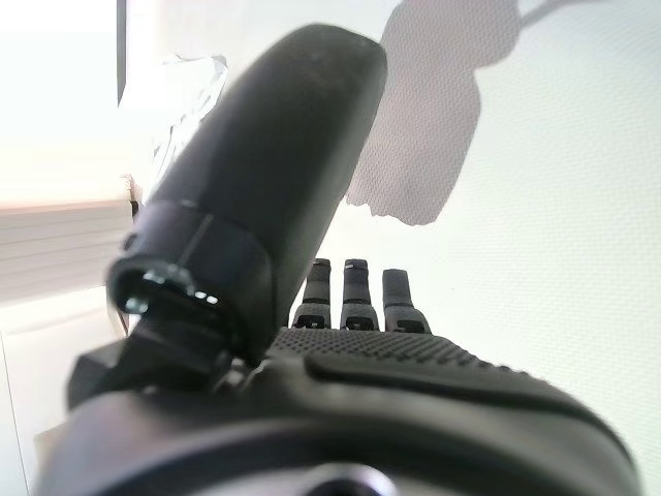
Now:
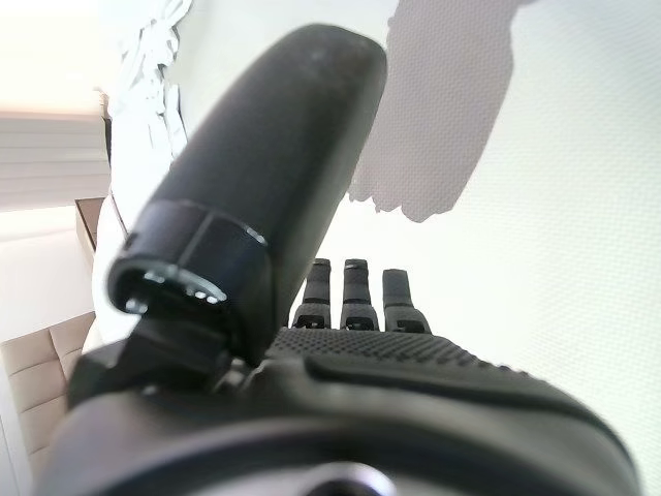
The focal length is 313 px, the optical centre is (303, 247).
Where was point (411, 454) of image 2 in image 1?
on the gripper
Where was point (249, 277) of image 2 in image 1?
on the gripper
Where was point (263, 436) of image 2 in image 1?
on the gripper
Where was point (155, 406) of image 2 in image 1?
on the gripper
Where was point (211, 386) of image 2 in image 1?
on the gripper
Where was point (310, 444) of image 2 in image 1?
on the gripper
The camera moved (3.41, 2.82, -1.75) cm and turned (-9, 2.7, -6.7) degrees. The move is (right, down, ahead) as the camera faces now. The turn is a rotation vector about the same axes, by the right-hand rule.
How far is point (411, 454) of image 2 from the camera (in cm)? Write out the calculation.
Match in image 1: it moves with the camera, so can't triangulate
Estimated depth ~ 4.3 cm
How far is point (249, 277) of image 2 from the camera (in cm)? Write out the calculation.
Match in image 1: it moves with the camera, so can't triangulate
Estimated depth ~ 5.3 cm
